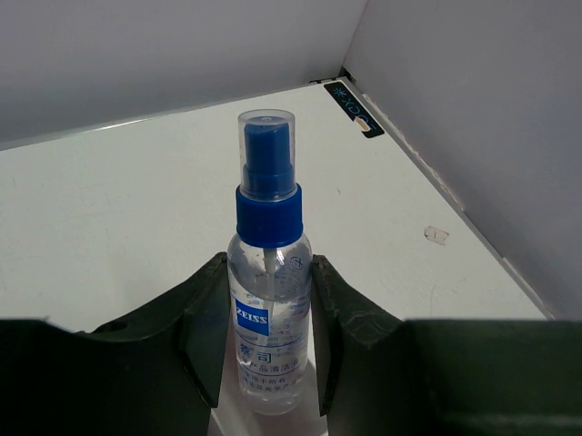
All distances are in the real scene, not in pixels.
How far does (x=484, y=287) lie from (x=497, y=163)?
0.485 feet

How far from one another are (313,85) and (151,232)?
0.316 meters

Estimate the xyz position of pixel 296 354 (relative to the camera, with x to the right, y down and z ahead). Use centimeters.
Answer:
(0.5, 5.6, 14.9)

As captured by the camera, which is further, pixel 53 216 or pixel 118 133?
pixel 118 133

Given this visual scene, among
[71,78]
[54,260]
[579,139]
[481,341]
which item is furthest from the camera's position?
[71,78]

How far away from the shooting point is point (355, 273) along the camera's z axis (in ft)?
1.183

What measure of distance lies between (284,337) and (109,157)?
0.309m

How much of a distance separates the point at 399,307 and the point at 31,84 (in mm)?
431

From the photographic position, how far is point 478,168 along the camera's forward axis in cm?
44.0

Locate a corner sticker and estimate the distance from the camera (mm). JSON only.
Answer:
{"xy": [355, 109], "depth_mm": 500}

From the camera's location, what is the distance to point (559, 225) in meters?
0.382

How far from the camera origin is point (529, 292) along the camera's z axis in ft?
1.355

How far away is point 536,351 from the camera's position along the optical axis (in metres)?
0.032

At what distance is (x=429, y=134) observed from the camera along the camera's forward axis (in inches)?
19.04

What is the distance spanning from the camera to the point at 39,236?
0.306 m

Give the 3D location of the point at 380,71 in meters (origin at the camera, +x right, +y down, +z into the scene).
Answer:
(0.141, -0.220, 0.518)

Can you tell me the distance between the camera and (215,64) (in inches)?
17.72

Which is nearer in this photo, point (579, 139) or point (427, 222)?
point (579, 139)

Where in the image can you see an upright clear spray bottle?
(268, 218)
